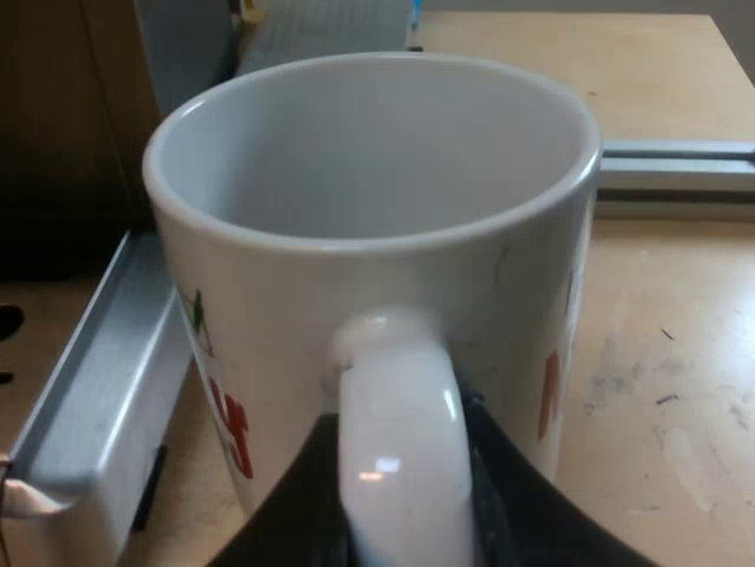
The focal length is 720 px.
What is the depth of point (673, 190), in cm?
36.0
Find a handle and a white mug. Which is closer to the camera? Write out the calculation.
Handle: pixel (405, 477), depth ≈ 8.3 cm
White mug: pixel (373, 215), depth ≈ 17.9 cm
Compare the depths: 8.3 < 17.9
Closer to the camera: handle
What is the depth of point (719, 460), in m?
0.266
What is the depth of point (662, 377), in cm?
29.5
